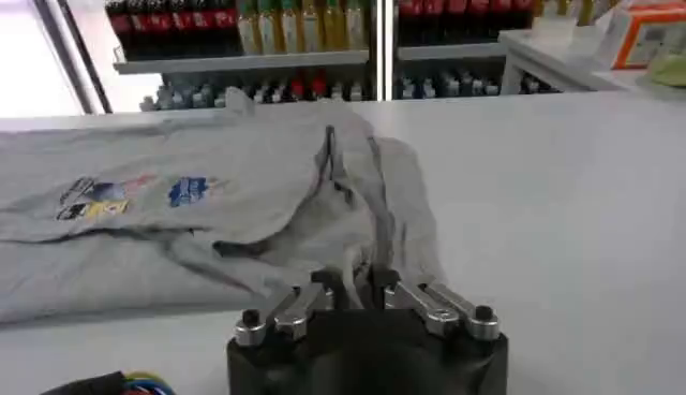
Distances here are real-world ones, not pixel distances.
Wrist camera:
The distance of the spot at (654, 123) from the spot at (57, 45) is about 2.404 meters.
The spot at (174, 369) and the spot at (18, 113) sit about 2.681 meters from each other.
As far as I can tell, the spot at (57, 45) is 1.790 meters from the camera.
The depth at the spot at (174, 369) is 0.188 meters.
Of the spot at (251, 150) and the spot at (495, 219), the lower depth value goes to the spot at (495, 219).
